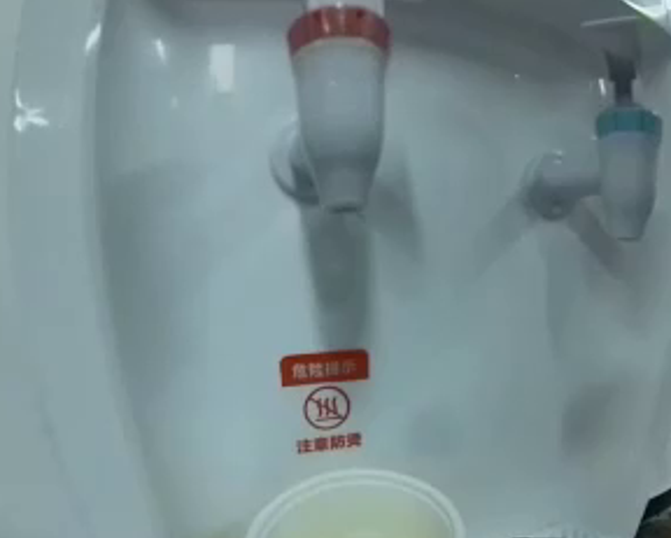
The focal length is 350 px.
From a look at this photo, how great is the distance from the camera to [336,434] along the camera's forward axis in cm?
12.0

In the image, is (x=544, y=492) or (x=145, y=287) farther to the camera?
(x=544, y=492)

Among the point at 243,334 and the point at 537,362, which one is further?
the point at 537,362

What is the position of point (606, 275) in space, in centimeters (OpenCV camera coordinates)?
(13.0, -0.4, 14.7)

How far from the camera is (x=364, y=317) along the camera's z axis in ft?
0.397

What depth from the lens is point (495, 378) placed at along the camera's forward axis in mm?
136

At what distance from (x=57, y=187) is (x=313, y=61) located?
0.079 m

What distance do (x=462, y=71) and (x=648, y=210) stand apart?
8.4 centimetres

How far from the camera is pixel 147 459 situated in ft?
0.341

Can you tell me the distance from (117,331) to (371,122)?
0.312ft

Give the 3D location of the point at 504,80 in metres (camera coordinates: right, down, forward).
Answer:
(0.062, -0.076, 0.129)

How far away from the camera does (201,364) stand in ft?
0.353

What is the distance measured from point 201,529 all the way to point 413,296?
4.85 inches

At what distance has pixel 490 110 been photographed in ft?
0.423

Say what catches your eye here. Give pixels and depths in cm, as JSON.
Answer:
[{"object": "blue tap", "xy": [618, 161], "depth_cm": 10.7}, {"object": "red tap", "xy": [338, 78], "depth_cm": 8.1}]

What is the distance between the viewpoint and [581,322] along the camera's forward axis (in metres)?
0.146

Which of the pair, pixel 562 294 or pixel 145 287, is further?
pixel 562 294

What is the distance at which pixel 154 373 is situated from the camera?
0.105 m
